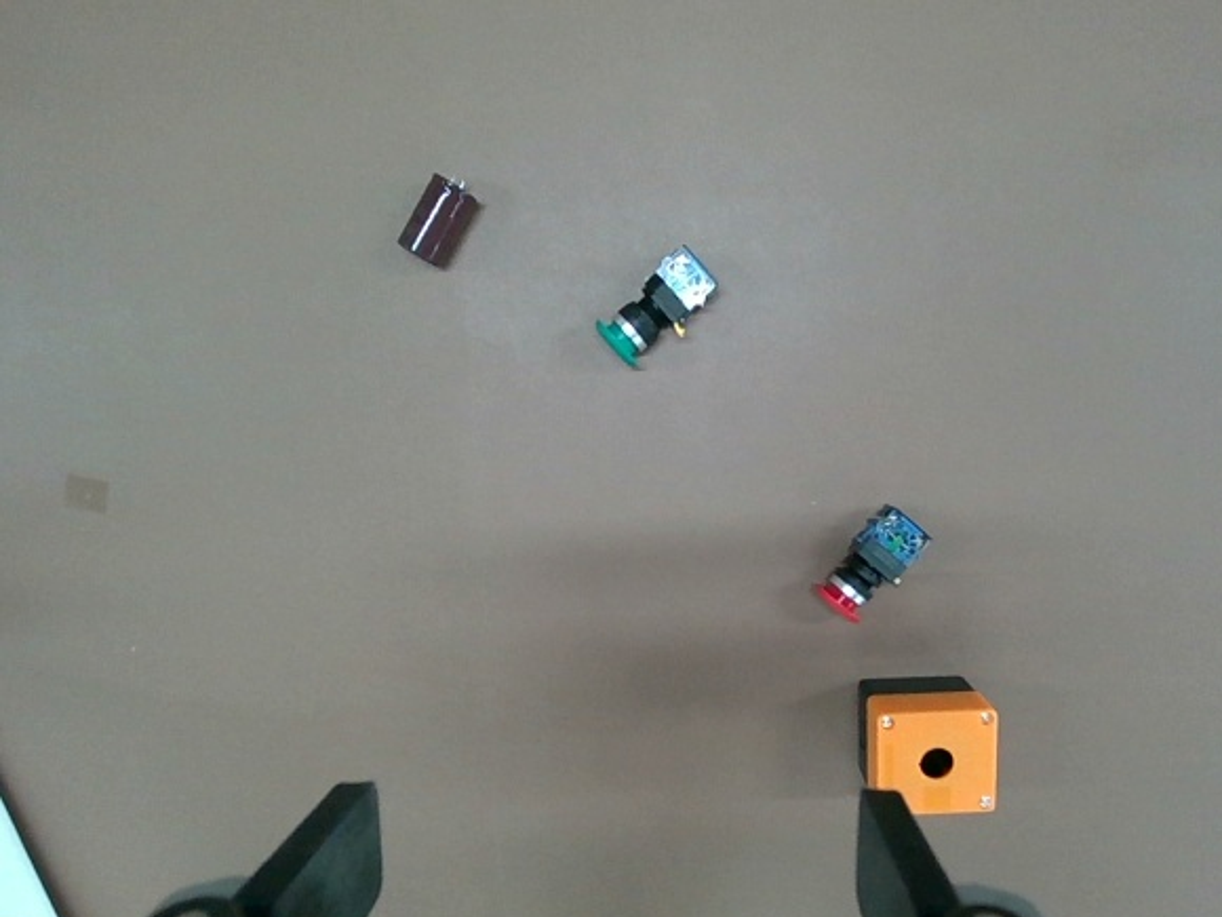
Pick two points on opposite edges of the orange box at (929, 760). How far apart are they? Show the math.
Physical span ≈ 8.7 cm
Endpoints: (929, 679), (929, 812)
Span in pixels = 812 - 679 = 133 px
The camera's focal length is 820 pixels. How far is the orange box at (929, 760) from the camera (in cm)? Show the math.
Distance from the camera = focal length × physical span / span in pixels = 820 × 8.7 / 133 = 53.6 cm
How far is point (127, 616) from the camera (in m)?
0.586
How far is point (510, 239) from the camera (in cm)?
54.0
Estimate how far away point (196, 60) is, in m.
0.526
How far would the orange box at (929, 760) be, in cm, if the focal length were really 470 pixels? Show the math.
Distance from the camera = focal length × physical span / span in pixels = 470 × 8.7 / 133 = 30.7 cm
